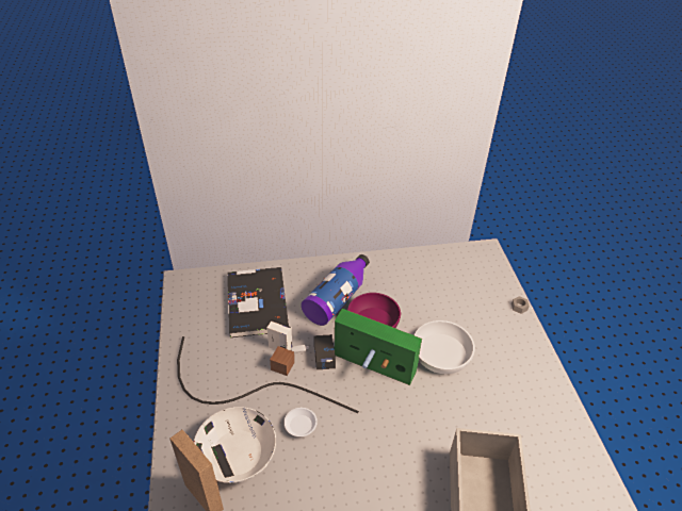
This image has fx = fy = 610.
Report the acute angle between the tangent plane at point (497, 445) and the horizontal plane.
90 deg.
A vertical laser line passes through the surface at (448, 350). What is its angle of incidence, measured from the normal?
0 deg.
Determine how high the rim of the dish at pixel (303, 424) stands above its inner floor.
0.01 m.
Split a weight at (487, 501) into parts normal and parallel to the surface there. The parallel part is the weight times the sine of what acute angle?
0 deg.
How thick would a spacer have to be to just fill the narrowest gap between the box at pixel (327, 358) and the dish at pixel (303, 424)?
0.10 m.
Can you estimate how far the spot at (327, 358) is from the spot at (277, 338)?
0.11 m.
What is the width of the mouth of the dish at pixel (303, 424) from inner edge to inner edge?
0.05 m.
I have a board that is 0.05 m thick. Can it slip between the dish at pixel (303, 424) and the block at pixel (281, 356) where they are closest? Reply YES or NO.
YES.
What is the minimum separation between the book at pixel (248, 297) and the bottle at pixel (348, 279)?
0.03 m.
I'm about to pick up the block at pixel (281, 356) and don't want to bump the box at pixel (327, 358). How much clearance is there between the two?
0.04 m.
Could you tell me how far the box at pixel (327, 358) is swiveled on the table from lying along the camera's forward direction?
8 deg.
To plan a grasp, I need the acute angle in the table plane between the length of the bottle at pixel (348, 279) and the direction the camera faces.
32 deg.
